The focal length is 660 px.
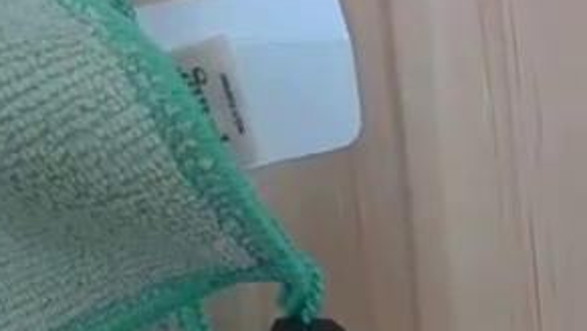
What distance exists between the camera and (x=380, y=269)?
140 millimetres

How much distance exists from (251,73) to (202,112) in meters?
0.02

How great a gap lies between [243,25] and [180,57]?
0.047 ft

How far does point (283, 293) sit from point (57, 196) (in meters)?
0.05

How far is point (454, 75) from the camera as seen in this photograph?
148 mm

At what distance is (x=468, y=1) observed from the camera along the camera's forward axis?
150mm

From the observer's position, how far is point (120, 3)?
12.3cm

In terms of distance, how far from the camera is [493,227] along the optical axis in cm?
15.0

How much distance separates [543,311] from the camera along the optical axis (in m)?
0.15

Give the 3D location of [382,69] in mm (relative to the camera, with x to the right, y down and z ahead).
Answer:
(18, -20, 142)

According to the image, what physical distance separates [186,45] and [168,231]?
0.04m

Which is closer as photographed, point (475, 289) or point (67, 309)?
point (67, 309)

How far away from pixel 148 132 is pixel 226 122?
0.066ft

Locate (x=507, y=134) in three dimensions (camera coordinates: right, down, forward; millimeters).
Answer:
(47, -7, 152)

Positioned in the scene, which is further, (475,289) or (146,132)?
(475,289)

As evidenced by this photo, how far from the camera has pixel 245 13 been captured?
0.13 metres

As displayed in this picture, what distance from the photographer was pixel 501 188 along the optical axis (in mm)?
151

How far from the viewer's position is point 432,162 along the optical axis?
0.476ft

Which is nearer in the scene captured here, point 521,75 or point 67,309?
point 67,309

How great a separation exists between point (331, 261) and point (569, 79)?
0.235 feet

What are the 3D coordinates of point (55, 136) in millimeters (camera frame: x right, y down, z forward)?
(-40, -5, 109)
